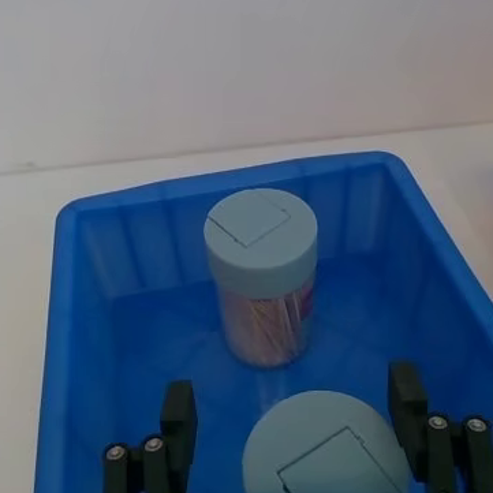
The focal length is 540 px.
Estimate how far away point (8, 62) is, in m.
0.325
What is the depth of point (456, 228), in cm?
34.3
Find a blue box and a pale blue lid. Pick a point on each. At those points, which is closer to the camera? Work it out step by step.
Blue box: at (134, 318), depth ≈ 28.4 cm
Pale blue lid: at (261, 231), depth ≈ 21.6 cm
Depths: 21.6 < 28.4
Closer: pale blue lid
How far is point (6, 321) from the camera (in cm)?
29.5
